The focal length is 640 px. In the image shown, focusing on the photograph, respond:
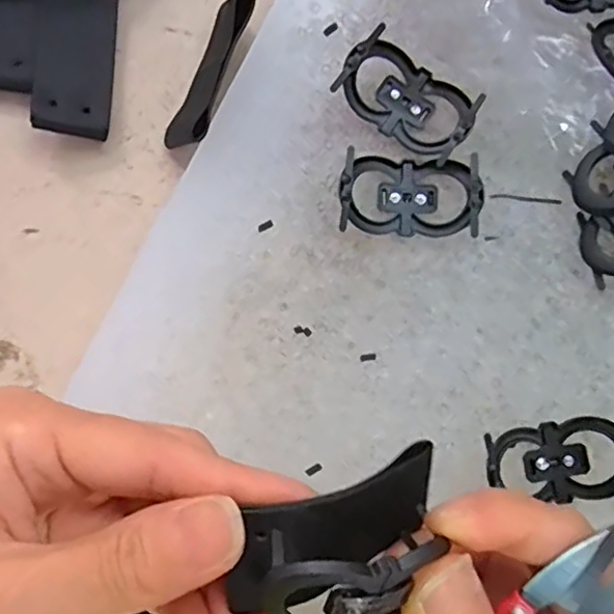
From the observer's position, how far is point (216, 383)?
0.724 ft

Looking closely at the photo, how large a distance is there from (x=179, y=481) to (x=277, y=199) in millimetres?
111

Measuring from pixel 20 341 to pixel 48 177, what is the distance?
6.4cm

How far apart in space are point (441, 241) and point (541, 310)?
4.2cm

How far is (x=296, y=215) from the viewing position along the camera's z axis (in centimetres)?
22.6

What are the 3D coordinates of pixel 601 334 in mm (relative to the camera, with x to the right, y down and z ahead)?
(102, 10, 223)

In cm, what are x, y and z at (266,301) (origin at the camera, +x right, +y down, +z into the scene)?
(-1.4, -0.2, 22.3)

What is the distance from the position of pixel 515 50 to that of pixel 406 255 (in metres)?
0.084

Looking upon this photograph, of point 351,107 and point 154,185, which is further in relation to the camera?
point 154,185

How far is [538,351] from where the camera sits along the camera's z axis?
0.223m

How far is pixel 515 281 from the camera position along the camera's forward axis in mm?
225

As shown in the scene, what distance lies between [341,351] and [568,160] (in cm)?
10.5

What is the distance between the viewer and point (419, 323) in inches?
8.76

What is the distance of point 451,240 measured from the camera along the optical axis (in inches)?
8.86

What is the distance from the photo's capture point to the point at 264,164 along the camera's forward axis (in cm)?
22.8

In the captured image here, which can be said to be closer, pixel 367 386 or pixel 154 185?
pixel 367 386

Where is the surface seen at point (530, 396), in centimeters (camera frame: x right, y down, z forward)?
(7.7, 3.1, 22.1)

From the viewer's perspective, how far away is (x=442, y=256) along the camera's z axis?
0.738 feet

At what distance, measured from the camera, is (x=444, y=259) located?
0.225 meters

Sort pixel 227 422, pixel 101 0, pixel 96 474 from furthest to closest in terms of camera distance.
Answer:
pixel 101 0 → pixel 227 422 → pixel 96 474

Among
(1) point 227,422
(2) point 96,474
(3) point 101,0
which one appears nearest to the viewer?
(2) point 96,474

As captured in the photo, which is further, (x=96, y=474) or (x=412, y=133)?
(x=412, y=133)

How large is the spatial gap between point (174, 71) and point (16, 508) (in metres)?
0.174
